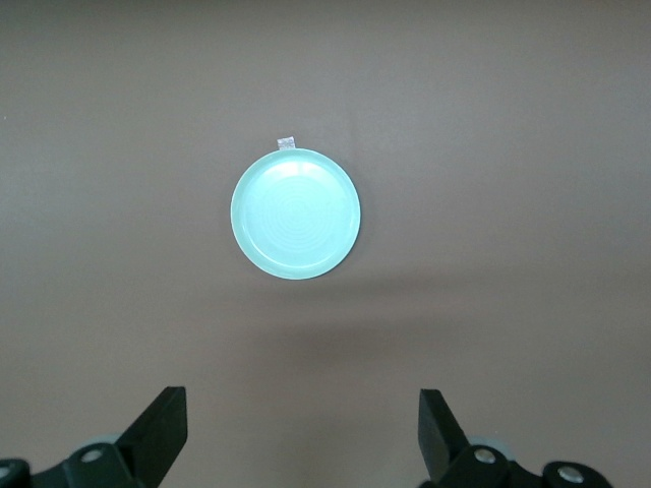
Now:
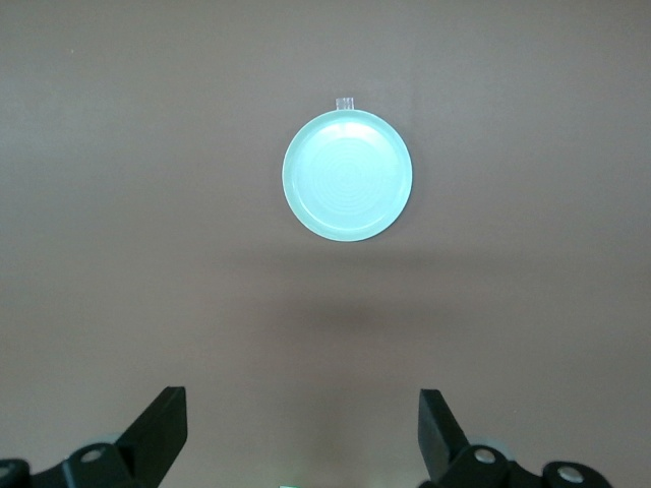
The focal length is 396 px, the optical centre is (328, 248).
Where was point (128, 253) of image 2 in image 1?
[80, 317]
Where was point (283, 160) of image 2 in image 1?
[230, 204]
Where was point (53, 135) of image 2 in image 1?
out of view
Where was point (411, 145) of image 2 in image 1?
[355, 177]
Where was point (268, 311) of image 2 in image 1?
[232, 360]
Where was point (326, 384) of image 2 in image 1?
[301, 430]
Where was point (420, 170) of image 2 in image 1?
[368, 200]
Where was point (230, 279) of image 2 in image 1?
[190, 331]
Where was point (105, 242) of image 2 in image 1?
[54, 308]
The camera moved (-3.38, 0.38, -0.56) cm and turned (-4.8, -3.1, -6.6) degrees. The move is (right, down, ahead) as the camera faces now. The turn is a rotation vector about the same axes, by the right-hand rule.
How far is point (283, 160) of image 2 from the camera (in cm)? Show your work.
Match in image 1: (230, 204)
Lens distortion: small
Corrected for the turn = (230, 204) rotated by (4.8, 3.1, 6.6) degrees = (259, 161)
Shift in x = 259 − 283 = -24 px
Pixels from centre = 259 − 328 = -69 px
Depth = (focal length × move right − pixels from centre × move ahead) / shift = (396 × (-3.38) − (-69) × (-0.56)) / (-24) = (-1338.48 − 38.64) / (-24) = -1377.12 / (-24) = 57.4 cm
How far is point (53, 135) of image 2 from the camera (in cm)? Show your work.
Match in image 1: out of view, so can't triangulate
Depth ≈ 62.5 cm
